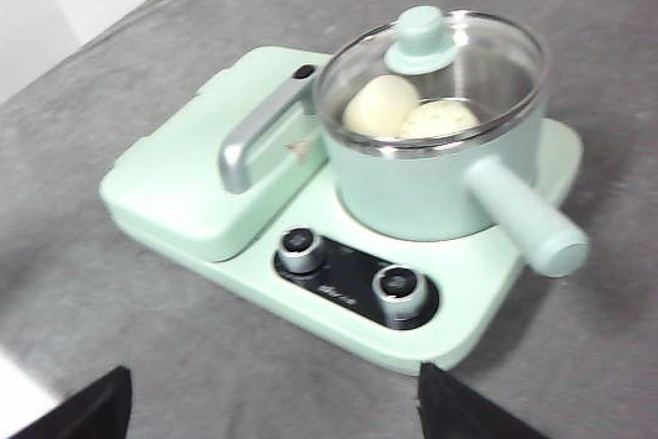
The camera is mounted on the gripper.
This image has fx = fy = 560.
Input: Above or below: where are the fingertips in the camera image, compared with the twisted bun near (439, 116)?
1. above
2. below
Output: 2
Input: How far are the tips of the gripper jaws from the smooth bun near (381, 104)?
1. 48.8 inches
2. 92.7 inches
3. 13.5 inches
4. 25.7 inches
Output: 3
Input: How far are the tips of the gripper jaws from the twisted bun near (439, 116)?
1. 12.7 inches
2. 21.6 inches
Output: 1
